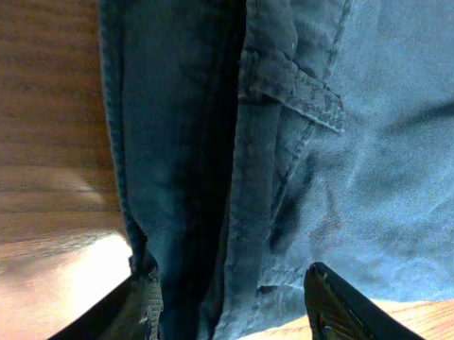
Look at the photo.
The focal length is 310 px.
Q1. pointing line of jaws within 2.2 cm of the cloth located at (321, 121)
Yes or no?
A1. No.

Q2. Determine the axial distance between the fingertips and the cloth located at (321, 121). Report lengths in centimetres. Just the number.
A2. 4.9

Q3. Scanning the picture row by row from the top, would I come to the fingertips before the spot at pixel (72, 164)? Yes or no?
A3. No.

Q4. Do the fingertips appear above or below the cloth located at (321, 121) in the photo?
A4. Below.

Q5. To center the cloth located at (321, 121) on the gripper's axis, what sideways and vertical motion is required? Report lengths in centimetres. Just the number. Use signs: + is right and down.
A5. 3.6, -3.6

